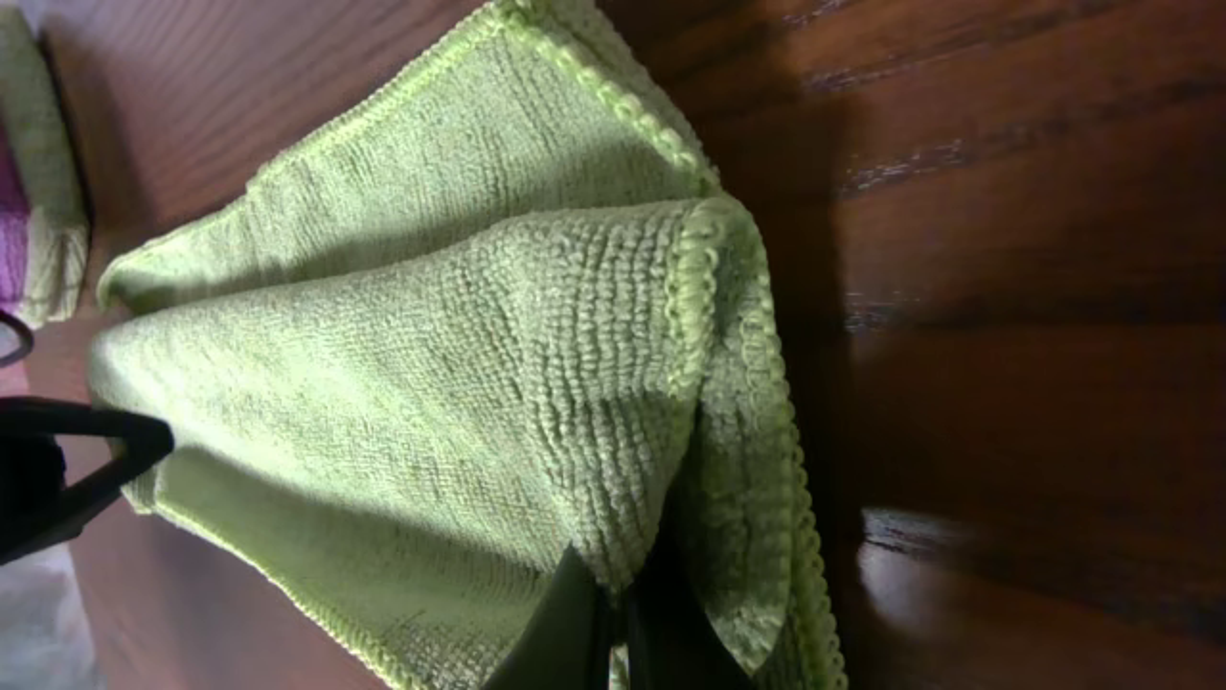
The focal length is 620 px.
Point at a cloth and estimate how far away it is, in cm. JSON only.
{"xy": [58, 230], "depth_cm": 33.1}
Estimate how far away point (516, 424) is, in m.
0.101
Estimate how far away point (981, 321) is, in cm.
6.2
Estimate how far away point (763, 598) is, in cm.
7.8
